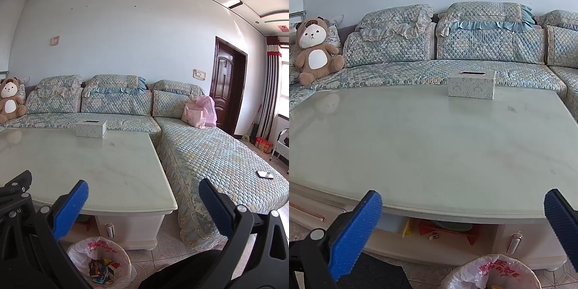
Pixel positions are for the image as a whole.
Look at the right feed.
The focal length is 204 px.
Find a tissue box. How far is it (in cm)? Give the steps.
Position in the image: (472, 83)
Opposite edges: (447, 83), (495, 85)
Span in pixels = sqrt((495 - 447)^2 + (85 - 83)^2) = 48 px
Physical span ≈ 19.4 cm
Depth = focal length * physical span / span in pixels = 204 * 19.4 / 48 = 82.5 cm
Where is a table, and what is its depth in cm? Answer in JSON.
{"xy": [432, 150], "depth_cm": 53.7}
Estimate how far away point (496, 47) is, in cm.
152.3
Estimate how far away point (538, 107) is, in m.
0.74
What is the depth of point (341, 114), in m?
0.74
